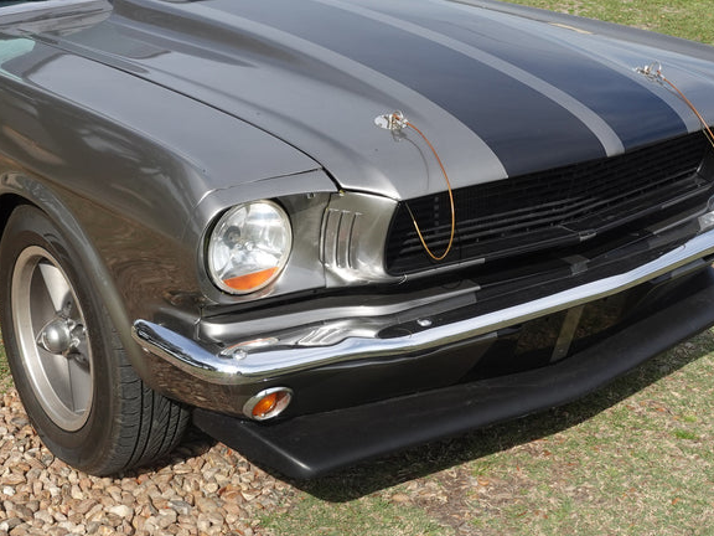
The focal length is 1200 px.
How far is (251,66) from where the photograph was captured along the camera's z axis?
319 centimetres

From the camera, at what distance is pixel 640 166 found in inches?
129

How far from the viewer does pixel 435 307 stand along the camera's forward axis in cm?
278

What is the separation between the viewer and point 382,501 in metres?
3.27

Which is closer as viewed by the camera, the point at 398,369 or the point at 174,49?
the point at 398,369

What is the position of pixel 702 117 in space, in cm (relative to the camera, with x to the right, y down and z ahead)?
(97, -43, 343)

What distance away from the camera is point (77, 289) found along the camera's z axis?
117 inches

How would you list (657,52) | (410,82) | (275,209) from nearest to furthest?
(275,209)
(410,82)
(657,52)

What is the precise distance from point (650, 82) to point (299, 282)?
1366mm

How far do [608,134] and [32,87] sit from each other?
149cm

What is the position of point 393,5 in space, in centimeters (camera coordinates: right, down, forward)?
(12, -86, 389)

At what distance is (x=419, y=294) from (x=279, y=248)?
0.36 metres

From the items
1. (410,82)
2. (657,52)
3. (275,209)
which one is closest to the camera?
(275,209)

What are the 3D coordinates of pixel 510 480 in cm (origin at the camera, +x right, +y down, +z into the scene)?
(42, 58, 337)

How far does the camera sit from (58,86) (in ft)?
9.97

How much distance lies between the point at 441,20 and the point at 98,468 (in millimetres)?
1718

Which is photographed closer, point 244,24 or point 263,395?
point 263,395

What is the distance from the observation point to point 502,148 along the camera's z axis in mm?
2884

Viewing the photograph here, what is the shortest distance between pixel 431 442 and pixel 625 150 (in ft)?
2.92

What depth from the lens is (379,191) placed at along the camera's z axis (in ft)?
8.72

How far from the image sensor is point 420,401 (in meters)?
2.92

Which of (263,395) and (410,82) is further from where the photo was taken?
(410,82)

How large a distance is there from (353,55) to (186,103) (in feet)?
1.90
